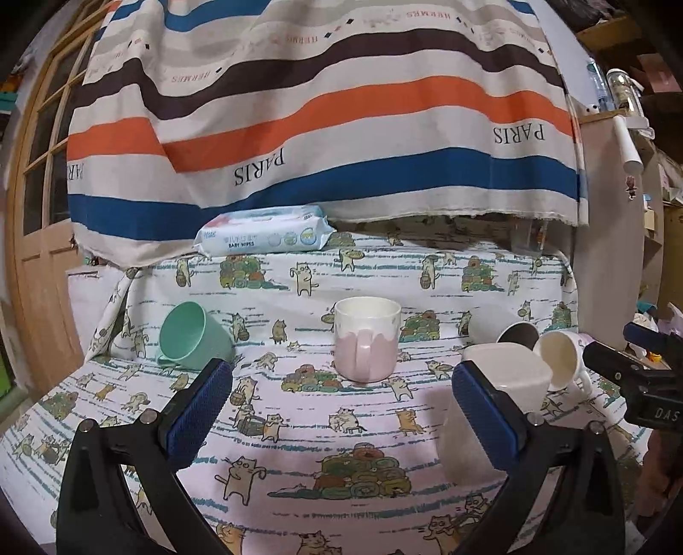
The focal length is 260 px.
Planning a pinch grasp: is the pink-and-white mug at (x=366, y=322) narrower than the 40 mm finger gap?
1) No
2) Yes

1) No

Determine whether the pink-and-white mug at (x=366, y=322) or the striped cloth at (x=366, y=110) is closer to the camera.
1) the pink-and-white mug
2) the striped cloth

1) the pink-and-white mug

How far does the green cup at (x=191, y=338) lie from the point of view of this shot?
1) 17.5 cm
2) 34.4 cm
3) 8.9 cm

2) 34.4 cm

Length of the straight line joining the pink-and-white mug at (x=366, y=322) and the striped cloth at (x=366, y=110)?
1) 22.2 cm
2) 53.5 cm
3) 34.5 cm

3) 34.5 cm

